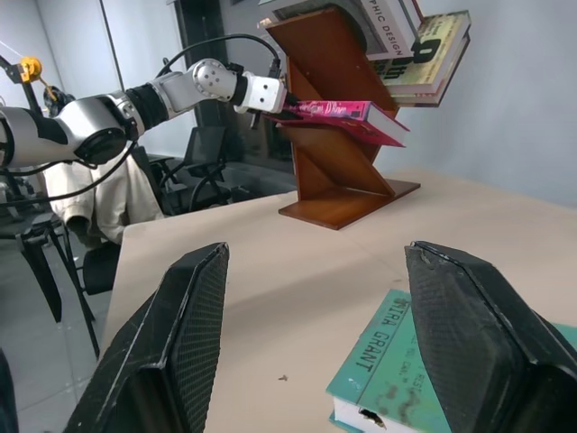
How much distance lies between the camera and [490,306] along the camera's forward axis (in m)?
0.066

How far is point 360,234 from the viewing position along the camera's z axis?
0.609 meters

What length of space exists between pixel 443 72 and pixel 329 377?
1.756 feet

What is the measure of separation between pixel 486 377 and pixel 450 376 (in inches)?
0.49

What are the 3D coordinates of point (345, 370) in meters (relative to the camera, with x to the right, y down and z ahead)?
(0.052, 0.132, 0.302)

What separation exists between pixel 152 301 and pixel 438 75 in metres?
0.656

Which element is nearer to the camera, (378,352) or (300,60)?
(378,352)

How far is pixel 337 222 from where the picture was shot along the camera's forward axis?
2.150 ft

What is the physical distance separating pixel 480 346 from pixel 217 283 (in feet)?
0.195

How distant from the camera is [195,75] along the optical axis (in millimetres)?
507

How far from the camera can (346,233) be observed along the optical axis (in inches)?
24.38

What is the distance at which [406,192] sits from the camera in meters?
0.760

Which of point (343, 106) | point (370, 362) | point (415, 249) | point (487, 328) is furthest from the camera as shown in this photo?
point (343, 106)

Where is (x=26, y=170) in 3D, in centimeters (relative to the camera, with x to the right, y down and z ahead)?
(-29.5, -5.2, 40.2)

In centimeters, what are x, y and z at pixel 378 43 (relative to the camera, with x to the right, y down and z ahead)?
(15.3, -28.1, 57.7)

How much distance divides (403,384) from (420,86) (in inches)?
20.50

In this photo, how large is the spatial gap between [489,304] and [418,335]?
3.0 centimetres

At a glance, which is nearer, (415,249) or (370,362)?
(415,249)

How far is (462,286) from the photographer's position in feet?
0.237

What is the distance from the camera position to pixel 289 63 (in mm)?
701

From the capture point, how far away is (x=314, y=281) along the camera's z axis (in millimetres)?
485

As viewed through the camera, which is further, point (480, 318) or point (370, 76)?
point (370, 76)

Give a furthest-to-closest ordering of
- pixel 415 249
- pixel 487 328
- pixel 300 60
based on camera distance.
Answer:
pixel 300 60, pixel 415 249, pixel 487 328
